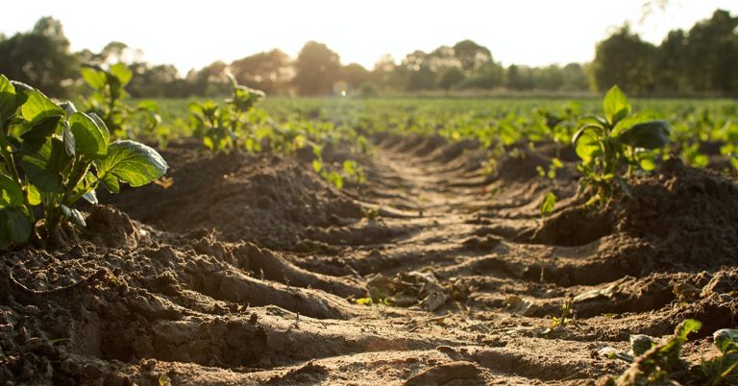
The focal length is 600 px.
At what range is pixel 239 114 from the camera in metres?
7.00

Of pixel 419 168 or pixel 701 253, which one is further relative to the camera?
pixel 419 168

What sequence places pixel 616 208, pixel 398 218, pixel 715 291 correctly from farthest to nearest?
1. pixel 398 218
2. pixel 616 208
3. pixel 715 291

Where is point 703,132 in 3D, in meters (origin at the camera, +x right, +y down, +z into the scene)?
(6.57, -1.18, 11.80)

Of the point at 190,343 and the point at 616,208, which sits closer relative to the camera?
the point at 190,343

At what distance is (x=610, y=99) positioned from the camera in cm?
483

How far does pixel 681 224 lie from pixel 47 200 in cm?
406

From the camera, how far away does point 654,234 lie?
14.5ft

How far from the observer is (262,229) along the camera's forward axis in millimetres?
5176

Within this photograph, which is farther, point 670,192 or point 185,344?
point 670,192

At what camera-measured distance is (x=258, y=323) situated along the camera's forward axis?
8.51ft

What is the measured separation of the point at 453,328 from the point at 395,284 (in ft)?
3.42

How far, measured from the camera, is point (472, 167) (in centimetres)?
1157

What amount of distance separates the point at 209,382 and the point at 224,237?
9.17 feet

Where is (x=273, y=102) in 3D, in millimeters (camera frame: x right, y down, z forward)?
(-5880, -5585, 37031)

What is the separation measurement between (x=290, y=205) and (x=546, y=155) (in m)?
6.85

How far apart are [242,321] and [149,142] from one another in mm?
8412

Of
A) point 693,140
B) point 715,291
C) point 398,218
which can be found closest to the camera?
point 715,291

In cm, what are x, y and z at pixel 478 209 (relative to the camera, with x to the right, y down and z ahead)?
(132, 20, 730)

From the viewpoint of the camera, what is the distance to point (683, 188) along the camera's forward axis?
4586 millimetres

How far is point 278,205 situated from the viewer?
5.76 meters

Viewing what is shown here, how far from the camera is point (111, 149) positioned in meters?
2.79

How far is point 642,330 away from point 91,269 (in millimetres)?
2481
